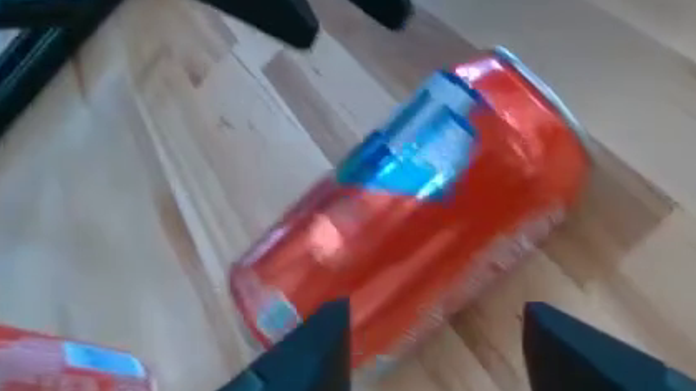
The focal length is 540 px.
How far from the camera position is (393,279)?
0.517 feet

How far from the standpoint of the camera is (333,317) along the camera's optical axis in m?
0.092

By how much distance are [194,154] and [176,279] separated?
80 mm

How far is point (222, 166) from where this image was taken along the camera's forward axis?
31.7cm

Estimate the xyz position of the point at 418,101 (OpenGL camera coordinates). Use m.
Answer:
(0.022, 0.029, -0.166)

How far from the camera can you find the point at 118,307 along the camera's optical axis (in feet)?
1.045

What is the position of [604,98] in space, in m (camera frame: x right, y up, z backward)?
(0.099, 0.038, -0.202)

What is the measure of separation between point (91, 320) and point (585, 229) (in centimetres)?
28.3

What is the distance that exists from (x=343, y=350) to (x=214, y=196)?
9.40 inches

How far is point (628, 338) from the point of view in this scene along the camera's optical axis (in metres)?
0.162

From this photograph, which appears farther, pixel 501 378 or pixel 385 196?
pixel 501 378

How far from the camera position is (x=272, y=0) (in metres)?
0.167

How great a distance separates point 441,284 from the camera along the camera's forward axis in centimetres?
15.8

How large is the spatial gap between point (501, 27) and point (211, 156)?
180 mm

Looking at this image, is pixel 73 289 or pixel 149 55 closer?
pixel 73 289

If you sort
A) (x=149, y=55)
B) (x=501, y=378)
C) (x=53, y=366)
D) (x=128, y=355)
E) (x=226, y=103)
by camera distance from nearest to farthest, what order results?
(x=501, y=378) < (x=53, y=366) < (x=128, y=355) < (x=226, y=103) < (x=149, y=55)

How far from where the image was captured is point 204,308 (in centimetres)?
27.8

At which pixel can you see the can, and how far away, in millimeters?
[415,214], 155 millimeters
